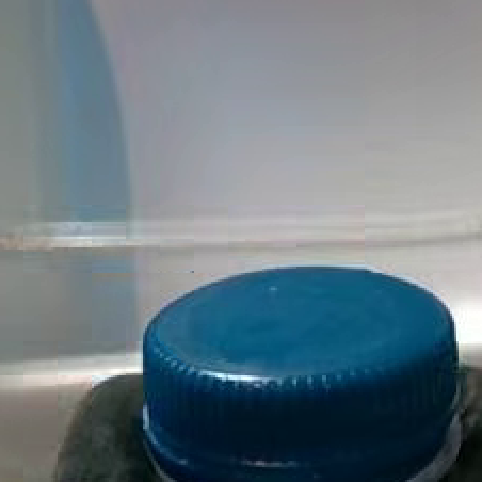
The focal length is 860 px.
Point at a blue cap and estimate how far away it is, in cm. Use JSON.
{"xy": [301, 387], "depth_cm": 6.9}
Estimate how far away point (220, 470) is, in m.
0.07
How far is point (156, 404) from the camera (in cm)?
7.6
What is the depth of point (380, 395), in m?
0.07
